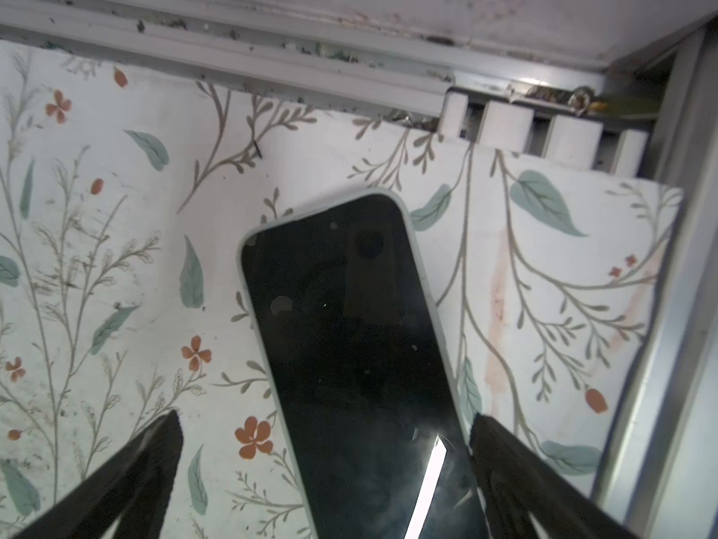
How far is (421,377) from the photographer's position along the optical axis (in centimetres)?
12.5

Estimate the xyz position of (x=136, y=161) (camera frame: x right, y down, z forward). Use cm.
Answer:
(-10.8, -4.9, 13.4)

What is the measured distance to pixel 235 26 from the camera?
0.520ft

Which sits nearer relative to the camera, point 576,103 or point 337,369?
point 337,369

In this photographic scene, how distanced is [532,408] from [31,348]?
0.797 ft

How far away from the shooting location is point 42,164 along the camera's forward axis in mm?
135

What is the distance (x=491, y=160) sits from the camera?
130 mm

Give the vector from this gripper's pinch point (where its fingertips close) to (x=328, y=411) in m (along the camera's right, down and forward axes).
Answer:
(-0.002, 0.008, 0.033)

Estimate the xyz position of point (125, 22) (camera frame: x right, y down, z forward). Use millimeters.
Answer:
(-128, -127, 149)

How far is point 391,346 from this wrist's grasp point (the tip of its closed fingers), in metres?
0.042

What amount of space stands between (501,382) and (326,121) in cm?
12.9

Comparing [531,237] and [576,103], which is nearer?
[531,237]

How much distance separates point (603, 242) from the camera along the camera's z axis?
0.429 feet

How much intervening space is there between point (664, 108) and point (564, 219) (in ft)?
0.236

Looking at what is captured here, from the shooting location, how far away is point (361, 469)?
13.0cm

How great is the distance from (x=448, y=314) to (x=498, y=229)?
39 millimetres

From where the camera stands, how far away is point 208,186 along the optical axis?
0.134 m

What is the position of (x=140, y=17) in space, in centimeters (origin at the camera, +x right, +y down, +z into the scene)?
(-12.4, -13.4, 15.5)

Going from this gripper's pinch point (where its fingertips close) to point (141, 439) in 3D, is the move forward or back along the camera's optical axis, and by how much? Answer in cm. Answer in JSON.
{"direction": "back", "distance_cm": 1.9}

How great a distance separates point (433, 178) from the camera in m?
0.131

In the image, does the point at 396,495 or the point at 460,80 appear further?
the point at 460,80

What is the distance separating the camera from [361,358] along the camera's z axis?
12.6 cm

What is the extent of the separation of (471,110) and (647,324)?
110 millimetres

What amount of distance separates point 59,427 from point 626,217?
0.912 feet

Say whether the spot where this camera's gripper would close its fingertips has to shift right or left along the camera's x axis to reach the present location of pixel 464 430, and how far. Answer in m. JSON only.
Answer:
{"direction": "right", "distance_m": 0.053}
